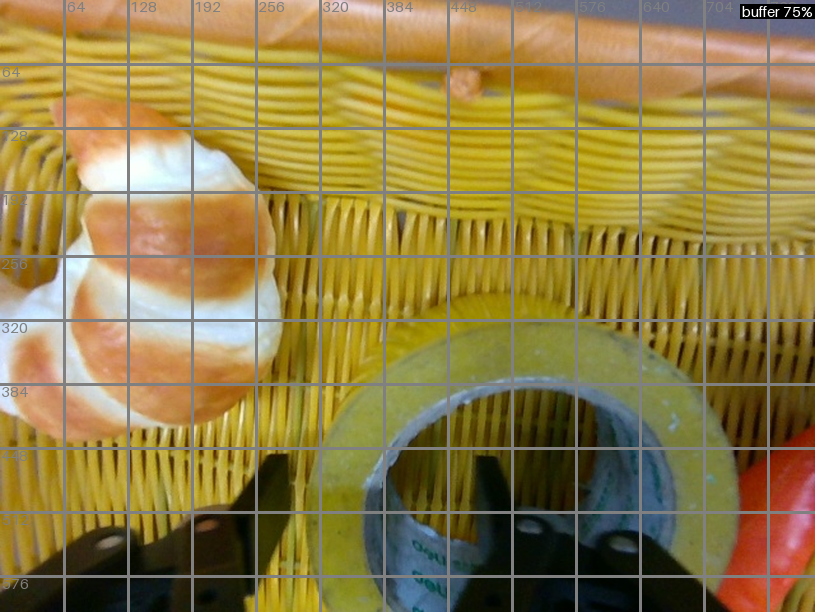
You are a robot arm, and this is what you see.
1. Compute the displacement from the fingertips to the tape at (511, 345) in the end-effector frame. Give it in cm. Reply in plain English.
The tape at (511, 345) is 3.4 centimetres right, 5.8 centimetres up and 4.1 centimetres back.
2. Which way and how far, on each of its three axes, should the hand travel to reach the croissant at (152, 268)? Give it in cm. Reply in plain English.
It's 5.2 centimetres left, 7.6 centimetres up and 4.0 centimetres back.
